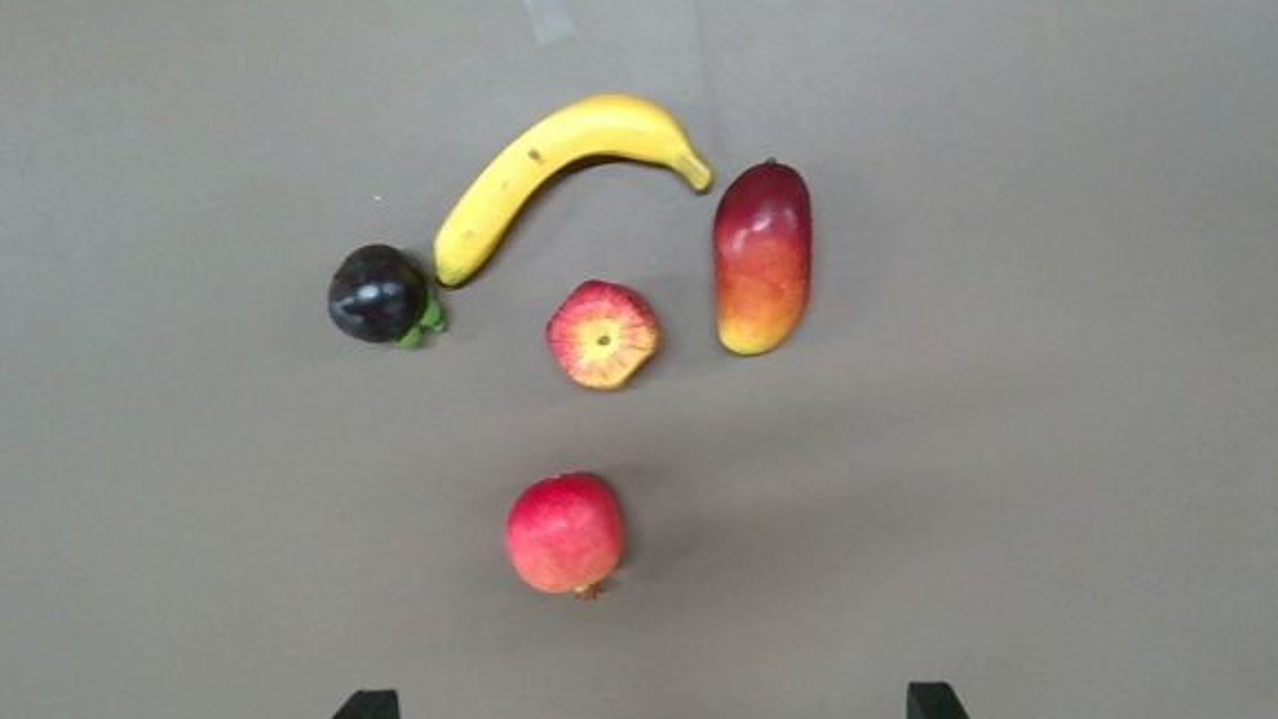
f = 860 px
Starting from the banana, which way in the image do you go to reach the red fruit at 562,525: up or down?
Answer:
down
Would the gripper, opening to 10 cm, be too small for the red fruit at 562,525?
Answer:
no
